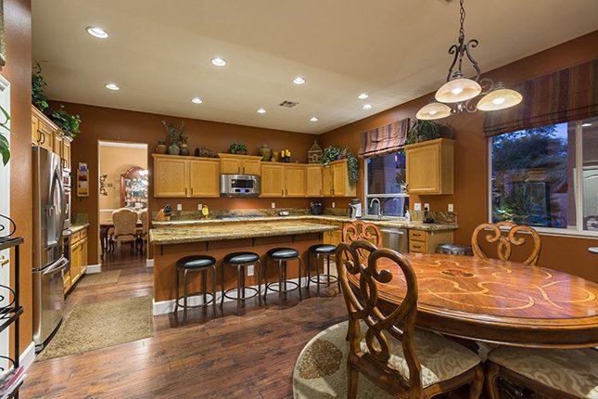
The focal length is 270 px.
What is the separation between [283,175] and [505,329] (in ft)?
18.4

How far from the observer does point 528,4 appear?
2379 millimetres

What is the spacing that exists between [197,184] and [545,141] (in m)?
5.52

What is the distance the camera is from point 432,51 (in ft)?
10.3

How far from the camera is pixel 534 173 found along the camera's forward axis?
11.1 feet

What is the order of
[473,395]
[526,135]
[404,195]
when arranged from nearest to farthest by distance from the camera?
[473,395], [526,135], [404,195]

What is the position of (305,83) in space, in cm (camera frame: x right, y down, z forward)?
(9, -170, 401)

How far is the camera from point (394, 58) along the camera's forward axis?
3.31m

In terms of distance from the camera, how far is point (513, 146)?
11.7 ft

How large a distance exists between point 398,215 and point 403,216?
147 mm

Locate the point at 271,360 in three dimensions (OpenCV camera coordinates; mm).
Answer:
(-226, 1309, 2230)

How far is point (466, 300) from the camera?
1427 millimetres

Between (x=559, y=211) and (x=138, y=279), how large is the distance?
19.3 feet

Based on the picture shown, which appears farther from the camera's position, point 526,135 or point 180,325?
point 526,135

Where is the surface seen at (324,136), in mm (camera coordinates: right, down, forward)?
(653, -1632, 7148)

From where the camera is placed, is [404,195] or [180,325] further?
[404,195]

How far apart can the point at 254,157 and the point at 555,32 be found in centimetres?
491

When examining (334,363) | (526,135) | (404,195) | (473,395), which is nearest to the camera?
(473,395)

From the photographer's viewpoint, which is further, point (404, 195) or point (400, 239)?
point (404, 195)

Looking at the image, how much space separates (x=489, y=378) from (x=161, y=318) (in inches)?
117

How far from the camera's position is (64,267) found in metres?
2.77

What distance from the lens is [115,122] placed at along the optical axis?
5.11 metres

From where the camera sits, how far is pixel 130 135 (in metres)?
5.23
